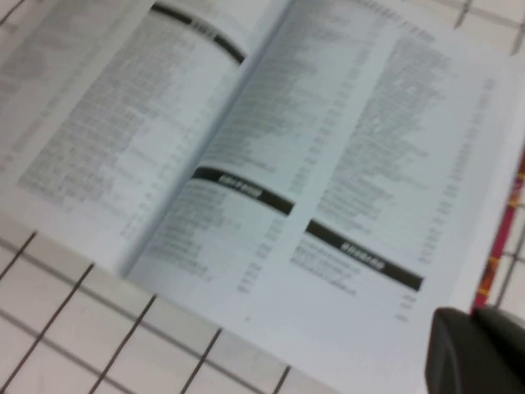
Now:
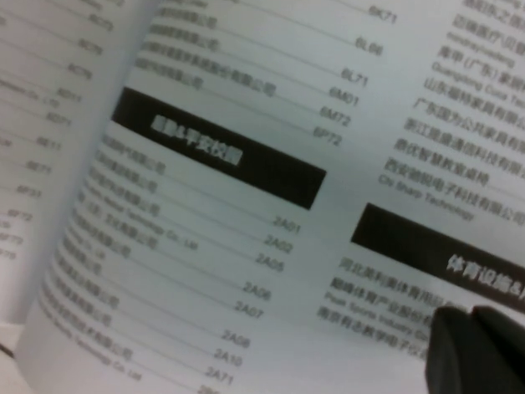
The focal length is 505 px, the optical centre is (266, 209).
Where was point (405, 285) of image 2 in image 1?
[325, 252]
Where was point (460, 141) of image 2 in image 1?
[346, 199]
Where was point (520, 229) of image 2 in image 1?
[368, 235]
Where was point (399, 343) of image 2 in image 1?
[323, 276]
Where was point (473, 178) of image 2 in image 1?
[350, 214]
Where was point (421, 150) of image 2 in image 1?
[331, 201]
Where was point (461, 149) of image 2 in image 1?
[346, 202]
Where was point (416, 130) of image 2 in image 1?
[329, 193]
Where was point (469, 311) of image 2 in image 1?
[349, 266]
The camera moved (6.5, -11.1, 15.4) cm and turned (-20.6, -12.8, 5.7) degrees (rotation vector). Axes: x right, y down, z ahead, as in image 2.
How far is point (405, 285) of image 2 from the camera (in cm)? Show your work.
In image 1: (325, 252)
Lens distortion: small
Corrected for the turn = (325, 252) rotated by (20.6, 12.8, -5.7) degrees = (445, 51)
Disparity in y = 51 - 285 = -234 px
Pixels from centre = 51 - 209 = -158 px
Depth = (focal length · move down - pixels from centre · move ahead) / disparity = (505 · (-11.1) - (-158) · 15.4) / (-234) = (-5605.5 - (-2433.2)) / (-234) = -3172.3 / (-234) = 13.6 cm
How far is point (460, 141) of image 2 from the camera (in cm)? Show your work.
In image 1: (346, 199)
Lens distortion: small
Corrected for the turn = (346, 199) rotated by (20.6, 12.8, -5.7) degrees = (470, -16)
Disparity in y = -16 - 141 = -157 px
Pixels from centre = -16 - 209 = -225 px
Depth = (focal length · move down - pixels from centre · move ahead) / disparity = (505 · (-11.1) - (-225) · 15.4) / (-157) = (-5605.5 - (-3465)) / (-157) = -2140.5 / (-157) = 13.6 cm
